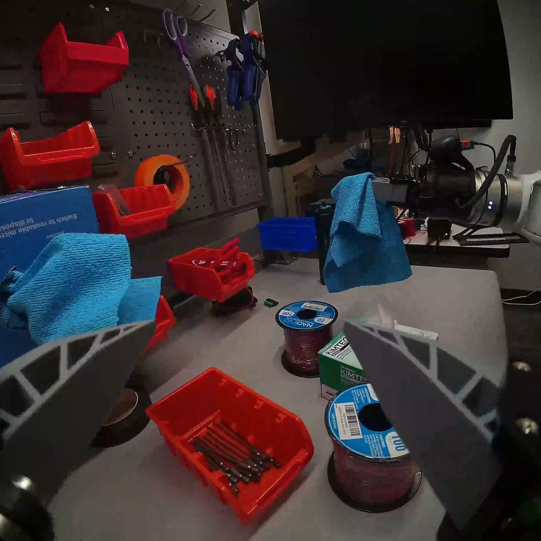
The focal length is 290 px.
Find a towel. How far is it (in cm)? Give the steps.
Pixel: (366, 253)
Endpoints: (350, 176), (369, 284)
Apparent size = √((369 − 350)² + (284 − 176)²) = 110 px
Physical size ≈ 17.0 cm
Distance from the camera = focal length × physical size / apparent size = 290 × 17.0 / 110 = 44.8 cm
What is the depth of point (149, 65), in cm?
58.8
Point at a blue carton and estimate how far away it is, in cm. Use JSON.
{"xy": [3, 228], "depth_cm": 22.1}
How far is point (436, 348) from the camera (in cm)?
7.3
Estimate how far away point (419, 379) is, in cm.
6.8
